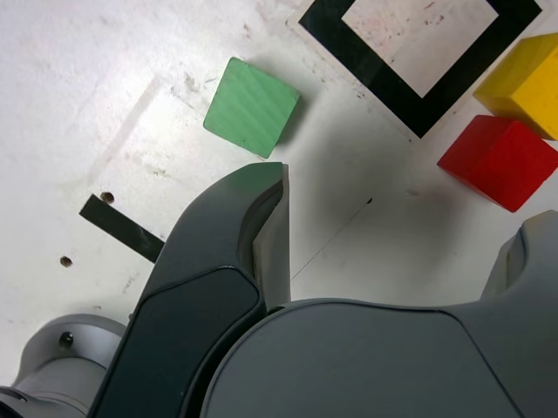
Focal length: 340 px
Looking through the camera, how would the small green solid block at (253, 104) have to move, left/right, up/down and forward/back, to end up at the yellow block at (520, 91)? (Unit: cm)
Right by 13.9 cm; up by 0.7 cm; back by 0.2 cm
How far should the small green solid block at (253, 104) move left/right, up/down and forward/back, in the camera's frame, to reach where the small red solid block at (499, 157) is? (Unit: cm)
Right by 13.7 cm; down by 2.6 cm; forward by 1.1 cm
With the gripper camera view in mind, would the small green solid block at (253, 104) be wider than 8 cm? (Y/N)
N
